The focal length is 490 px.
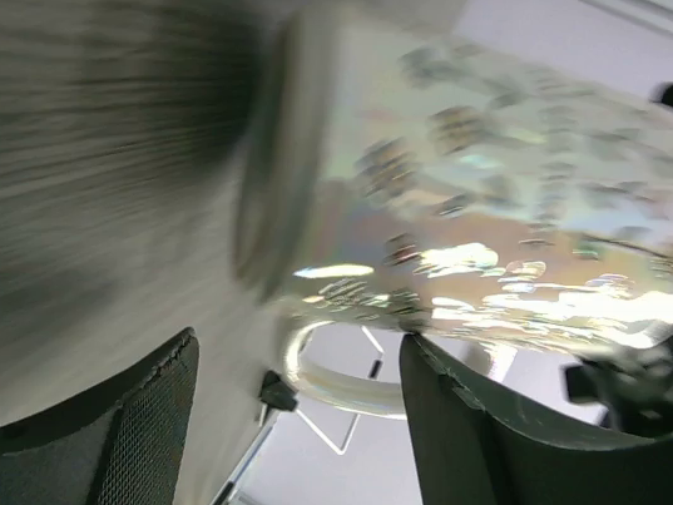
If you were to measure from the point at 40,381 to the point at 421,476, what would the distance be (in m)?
0.101

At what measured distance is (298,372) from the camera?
0.556ft

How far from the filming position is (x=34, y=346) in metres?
0.113

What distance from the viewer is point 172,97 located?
0.390 ft

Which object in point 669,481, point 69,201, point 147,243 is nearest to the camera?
point 669,481

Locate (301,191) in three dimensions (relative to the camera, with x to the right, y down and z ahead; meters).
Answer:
(-0.008, -0.013, 0.107)

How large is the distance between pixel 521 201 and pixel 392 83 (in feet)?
0.130

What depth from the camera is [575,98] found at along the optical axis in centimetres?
13.0

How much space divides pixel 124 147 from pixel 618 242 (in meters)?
0.118

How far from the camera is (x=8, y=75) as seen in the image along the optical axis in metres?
0.074

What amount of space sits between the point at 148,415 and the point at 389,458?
824 millimetres

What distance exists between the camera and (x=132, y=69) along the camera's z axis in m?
0.100

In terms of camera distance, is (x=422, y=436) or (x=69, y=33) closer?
(x=69, y=33)

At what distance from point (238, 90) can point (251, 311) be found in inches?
7.06

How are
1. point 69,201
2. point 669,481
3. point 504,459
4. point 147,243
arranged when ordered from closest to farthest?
point 669,481 → point 504,459 → point 69,201 → point 147,243

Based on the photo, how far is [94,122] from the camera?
0.320 feet

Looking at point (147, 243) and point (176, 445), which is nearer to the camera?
point (176, 445)

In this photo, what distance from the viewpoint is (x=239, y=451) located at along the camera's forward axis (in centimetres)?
63.3

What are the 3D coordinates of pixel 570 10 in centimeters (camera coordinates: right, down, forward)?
(27.5, -28.4, 59.6)

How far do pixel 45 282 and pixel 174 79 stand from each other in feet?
0.183

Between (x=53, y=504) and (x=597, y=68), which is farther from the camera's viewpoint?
(x=597, y=68)

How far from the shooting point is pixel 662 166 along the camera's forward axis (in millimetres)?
125

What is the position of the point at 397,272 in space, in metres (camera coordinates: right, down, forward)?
(0.015, 0.005, 0.119)
